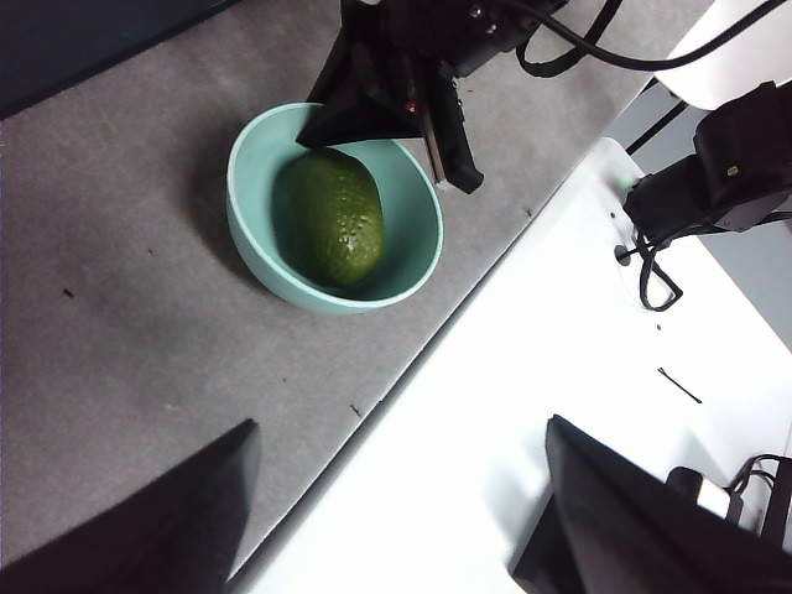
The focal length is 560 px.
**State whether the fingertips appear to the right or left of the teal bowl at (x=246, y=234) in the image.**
Right.

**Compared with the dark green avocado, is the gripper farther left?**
No.

